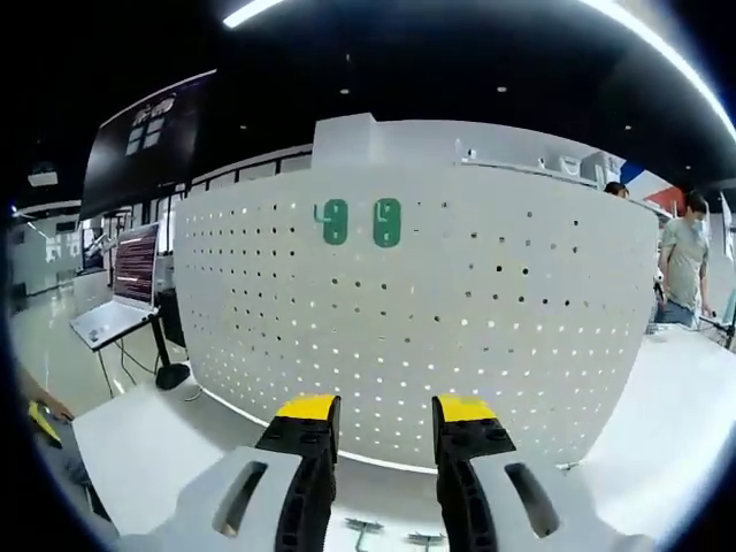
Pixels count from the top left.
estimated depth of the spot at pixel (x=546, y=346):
19 cm.
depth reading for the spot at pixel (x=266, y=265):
25 cm.
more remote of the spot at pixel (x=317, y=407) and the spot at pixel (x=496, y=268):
The spot at pixel (x=496, y=268).
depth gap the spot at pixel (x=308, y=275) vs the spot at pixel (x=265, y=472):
19 cm.
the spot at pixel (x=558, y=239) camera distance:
18 cm.
